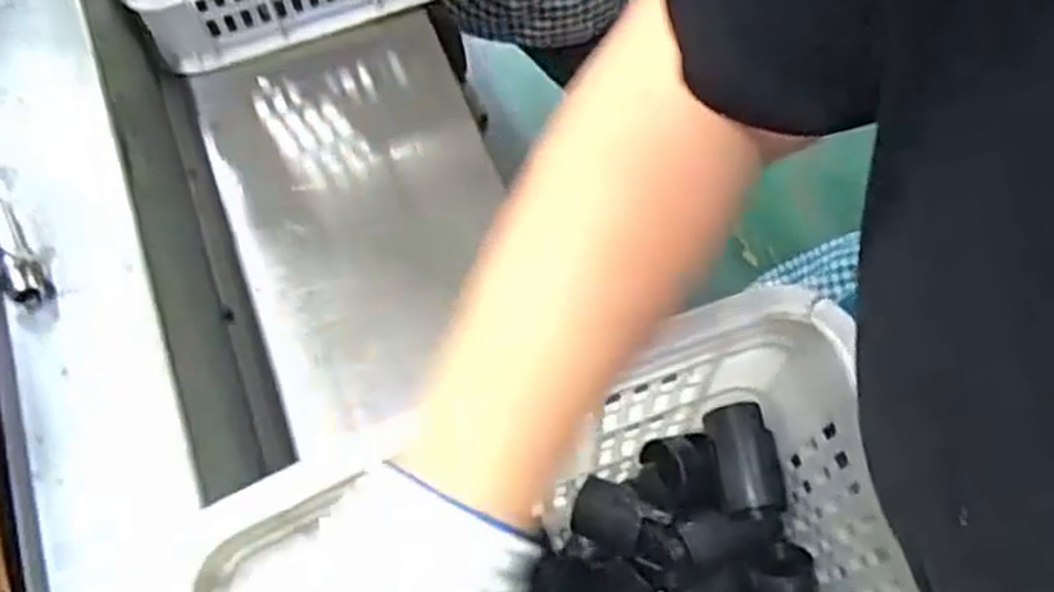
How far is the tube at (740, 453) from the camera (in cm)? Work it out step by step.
Endpoints: (730, 403), (760, 518)
Physical size ≈ 7.6 cm
Apparent size = √((760 - 730)² + (518 - 403)²) = 119 px
Focal length ≈ 880 px
Distance = focal length · physical size / apparent size = 880 · 7.6 / 119 = 56.2 cm
